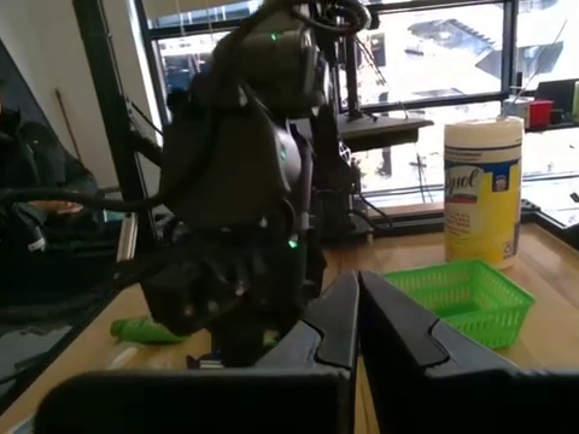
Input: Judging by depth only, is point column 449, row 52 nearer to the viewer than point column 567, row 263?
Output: no
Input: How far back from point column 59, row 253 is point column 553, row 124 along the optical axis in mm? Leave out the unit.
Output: 1201
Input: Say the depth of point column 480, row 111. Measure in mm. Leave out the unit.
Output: 3269
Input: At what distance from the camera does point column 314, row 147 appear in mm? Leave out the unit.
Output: 620
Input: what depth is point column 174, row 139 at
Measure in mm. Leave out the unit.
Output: 204
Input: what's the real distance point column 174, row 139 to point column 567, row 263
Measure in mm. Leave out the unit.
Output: 571
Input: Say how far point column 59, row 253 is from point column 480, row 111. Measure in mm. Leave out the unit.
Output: 3412
